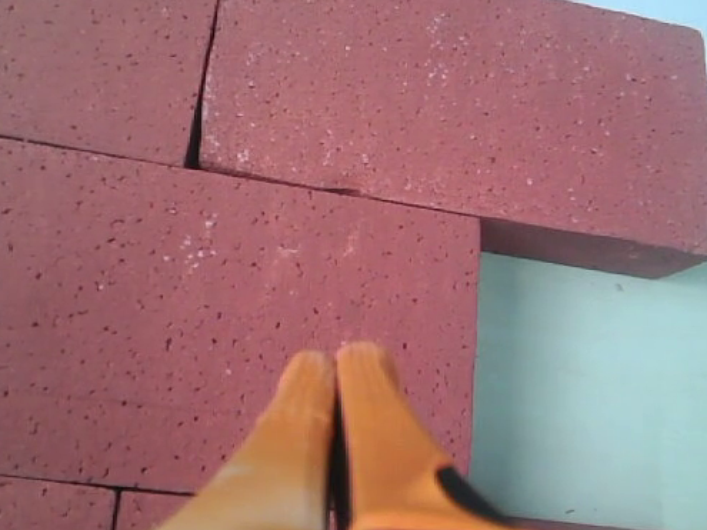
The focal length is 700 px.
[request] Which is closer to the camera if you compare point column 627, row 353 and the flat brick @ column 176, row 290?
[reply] the flat brick @ column 176, row 290
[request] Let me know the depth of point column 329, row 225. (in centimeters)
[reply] 28.7 cm
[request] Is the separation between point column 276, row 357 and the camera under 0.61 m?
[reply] yes
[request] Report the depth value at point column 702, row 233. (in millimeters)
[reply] 322 mm
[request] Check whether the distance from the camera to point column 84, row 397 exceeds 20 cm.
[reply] yes
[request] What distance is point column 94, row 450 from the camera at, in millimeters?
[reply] 252 mm
